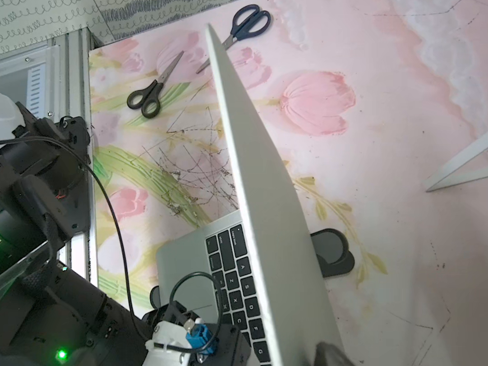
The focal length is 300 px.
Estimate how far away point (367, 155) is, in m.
0.424
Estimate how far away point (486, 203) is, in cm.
37.4
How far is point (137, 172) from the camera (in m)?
0.487
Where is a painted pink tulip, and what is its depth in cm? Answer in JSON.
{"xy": [318, 95], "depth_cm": 47.1}
